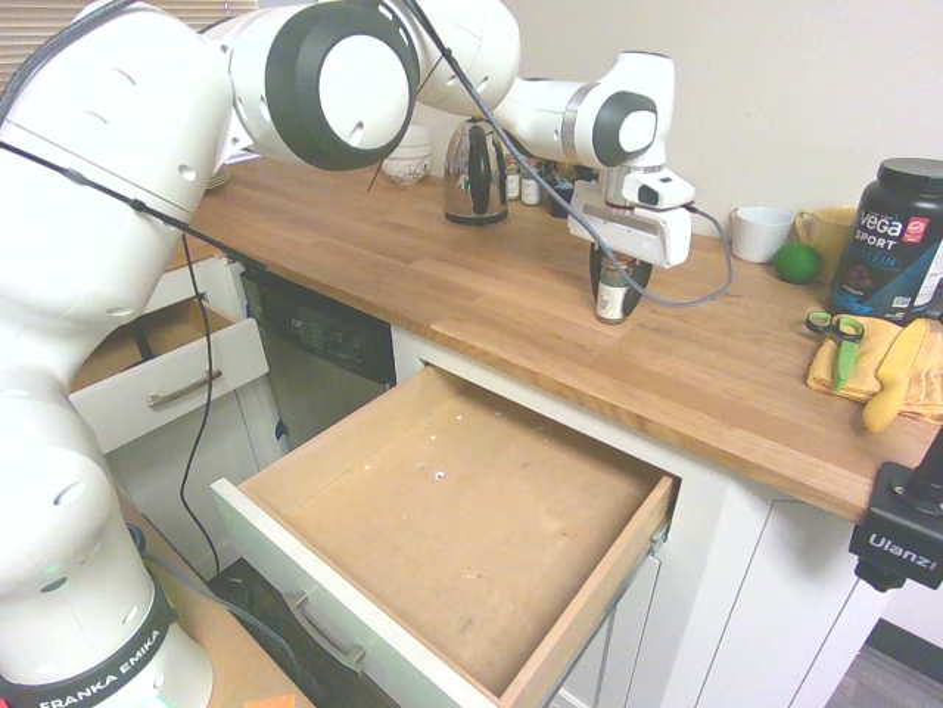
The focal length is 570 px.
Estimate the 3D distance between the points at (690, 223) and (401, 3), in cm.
47.2
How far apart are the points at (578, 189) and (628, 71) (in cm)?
19.9
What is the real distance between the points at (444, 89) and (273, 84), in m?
0.178
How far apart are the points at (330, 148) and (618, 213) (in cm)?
52.4
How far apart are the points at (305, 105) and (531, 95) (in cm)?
42.8
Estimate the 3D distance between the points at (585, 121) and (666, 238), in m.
0.187
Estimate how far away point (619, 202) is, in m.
0.777
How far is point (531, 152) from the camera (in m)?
0.746
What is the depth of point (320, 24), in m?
0.346
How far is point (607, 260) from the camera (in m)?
0.871
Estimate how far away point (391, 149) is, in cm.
40.2
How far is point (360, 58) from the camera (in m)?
0.355
